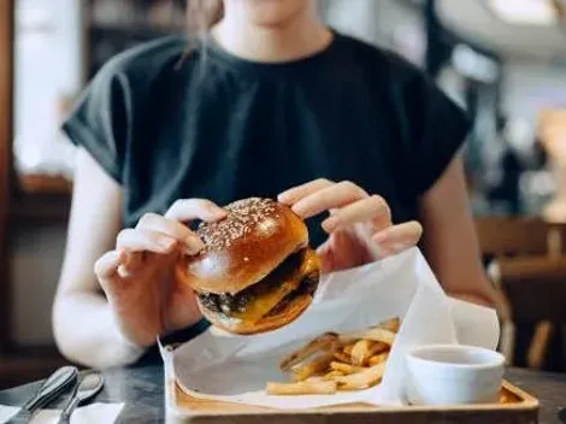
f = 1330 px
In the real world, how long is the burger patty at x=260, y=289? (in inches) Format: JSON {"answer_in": 3.7}
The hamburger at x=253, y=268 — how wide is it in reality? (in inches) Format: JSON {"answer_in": 4.2}
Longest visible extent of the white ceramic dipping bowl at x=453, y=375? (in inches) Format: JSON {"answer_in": 2.6}
